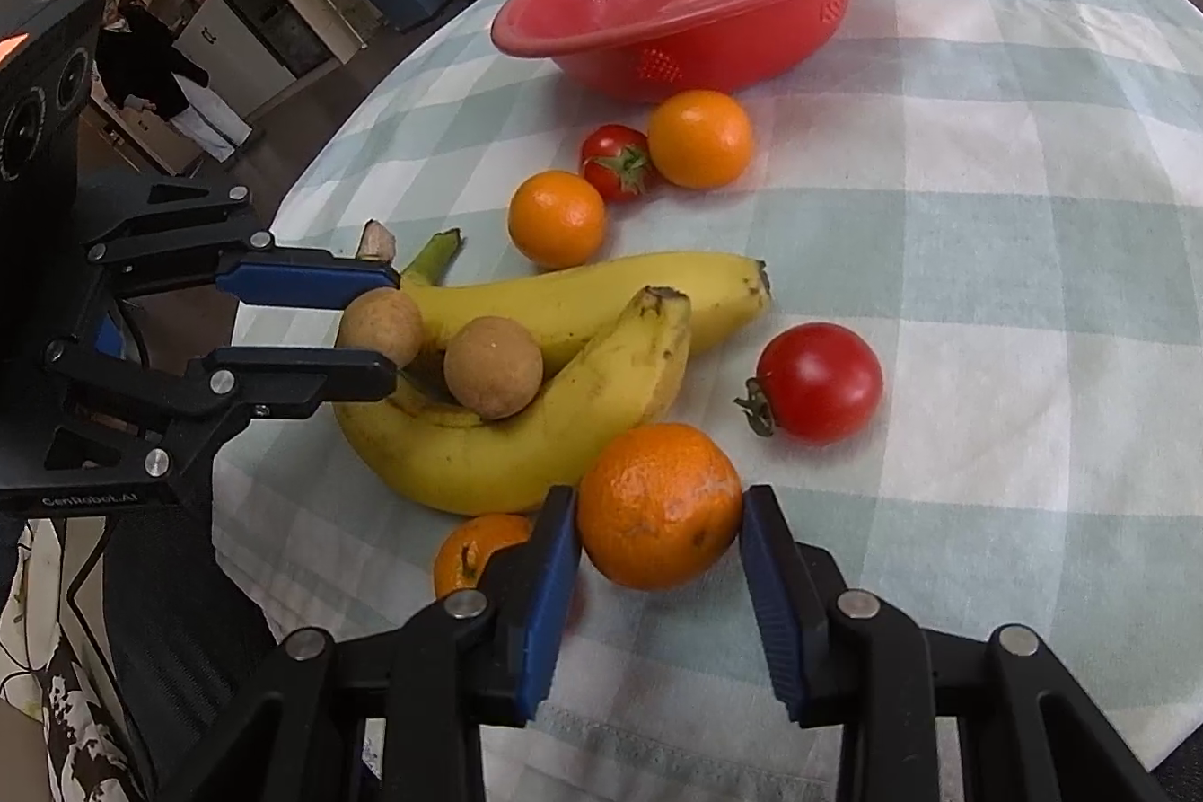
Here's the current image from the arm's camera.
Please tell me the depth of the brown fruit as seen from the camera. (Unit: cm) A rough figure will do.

The brown fruit sits about 14 cm away.

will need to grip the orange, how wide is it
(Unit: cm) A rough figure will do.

Maybe 3 cm.

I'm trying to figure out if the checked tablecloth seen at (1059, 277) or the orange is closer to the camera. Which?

Pretty sure it's the orange.

